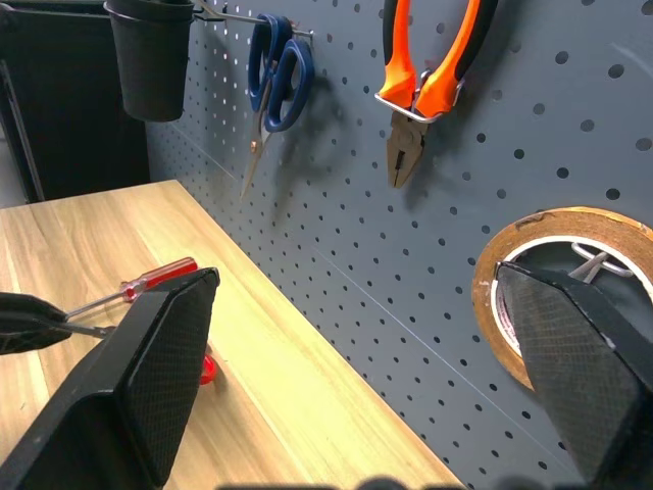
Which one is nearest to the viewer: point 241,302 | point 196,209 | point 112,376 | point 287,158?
point 112,376

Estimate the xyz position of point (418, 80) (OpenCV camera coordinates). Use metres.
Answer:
(0.061, -0.103, 0.246)

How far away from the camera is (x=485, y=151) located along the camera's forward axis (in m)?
0.225

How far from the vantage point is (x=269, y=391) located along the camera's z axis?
14.26 inches

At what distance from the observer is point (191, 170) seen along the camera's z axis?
0.602m

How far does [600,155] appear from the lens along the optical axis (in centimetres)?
18.3

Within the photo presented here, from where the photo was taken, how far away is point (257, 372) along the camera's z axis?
37.7 cm

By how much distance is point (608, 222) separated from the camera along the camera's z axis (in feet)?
0.590

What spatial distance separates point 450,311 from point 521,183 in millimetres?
103

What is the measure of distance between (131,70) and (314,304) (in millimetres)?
297

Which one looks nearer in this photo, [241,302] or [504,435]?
[504,435]

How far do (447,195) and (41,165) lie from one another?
79.2 centimetres

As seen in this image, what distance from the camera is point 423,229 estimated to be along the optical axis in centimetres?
27.6

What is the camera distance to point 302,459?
12.39 inches

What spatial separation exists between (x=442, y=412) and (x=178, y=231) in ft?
1.320

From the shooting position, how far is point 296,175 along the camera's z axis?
0.378 metres

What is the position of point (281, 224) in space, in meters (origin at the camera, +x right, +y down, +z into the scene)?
(-0.041, -0.025, 0.428)

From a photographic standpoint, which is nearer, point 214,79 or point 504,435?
point 504,435

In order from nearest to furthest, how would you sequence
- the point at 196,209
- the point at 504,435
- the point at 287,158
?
the point at 504,435 < the point at 287,158 < the point at 196,209

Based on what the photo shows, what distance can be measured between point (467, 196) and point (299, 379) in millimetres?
231

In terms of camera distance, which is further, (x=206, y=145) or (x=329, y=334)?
(x=206, y=145)

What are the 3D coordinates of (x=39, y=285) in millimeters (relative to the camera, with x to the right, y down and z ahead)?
(-304, 40, 433)

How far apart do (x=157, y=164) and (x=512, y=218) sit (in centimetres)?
65.6
